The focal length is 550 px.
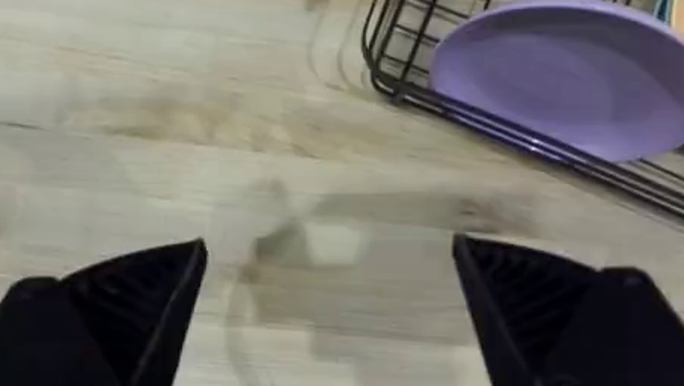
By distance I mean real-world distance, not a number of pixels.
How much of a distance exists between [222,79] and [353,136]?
115mm

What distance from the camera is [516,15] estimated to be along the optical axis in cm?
32.6

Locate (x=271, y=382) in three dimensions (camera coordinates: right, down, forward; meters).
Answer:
(-0.055, 0.147, 0.423)

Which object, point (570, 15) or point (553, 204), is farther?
point (553, 204)

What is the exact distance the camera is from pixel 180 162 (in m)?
0.431

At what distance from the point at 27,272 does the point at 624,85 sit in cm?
44.5

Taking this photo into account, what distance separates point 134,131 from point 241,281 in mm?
145

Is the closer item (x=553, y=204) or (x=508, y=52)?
(x=508, y=52)

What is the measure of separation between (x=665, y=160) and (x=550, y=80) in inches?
6.43

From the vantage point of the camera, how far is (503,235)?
45.2cm

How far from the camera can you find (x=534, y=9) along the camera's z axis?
1.017ft

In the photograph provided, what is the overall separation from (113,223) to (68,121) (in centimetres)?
8.8

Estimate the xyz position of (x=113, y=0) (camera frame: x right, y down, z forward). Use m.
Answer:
(-0.183, -0.154, 0.437)

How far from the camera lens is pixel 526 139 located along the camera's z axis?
1.429 feet

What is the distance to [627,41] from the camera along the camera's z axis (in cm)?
32.8

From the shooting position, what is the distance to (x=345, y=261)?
437 millimetres

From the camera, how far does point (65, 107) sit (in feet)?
1.395

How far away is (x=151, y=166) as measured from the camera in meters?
0.428

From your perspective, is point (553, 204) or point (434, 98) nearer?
point (434, 98)

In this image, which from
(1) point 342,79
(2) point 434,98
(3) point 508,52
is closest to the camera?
(3) point 508,52

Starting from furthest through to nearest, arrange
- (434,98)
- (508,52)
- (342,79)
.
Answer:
(342,79), (434,98), (508,52)

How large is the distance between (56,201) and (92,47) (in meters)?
0.125

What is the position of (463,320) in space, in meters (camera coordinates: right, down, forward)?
(0.096, 0.102, 0.443)
